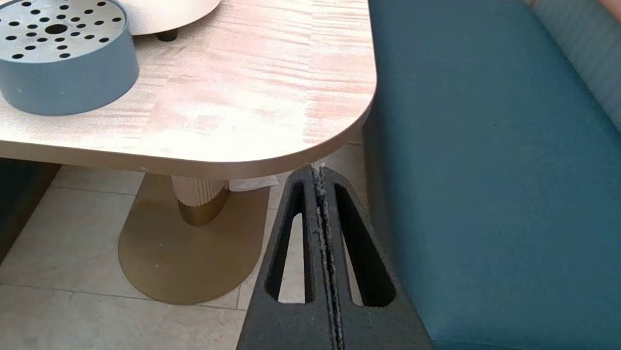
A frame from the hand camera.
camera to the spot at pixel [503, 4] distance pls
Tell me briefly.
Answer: Looks like 1.285 m.
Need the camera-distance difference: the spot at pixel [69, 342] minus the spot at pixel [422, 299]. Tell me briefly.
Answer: My estimate is 0.253 m.
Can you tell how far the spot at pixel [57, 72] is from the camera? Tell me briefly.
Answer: Roughly 0.302 m.
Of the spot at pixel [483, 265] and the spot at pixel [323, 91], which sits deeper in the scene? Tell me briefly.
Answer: The spot at pixel [483, 265] is further.
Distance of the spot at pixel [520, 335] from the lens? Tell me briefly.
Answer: It's roughly 0.584 m from the lens.
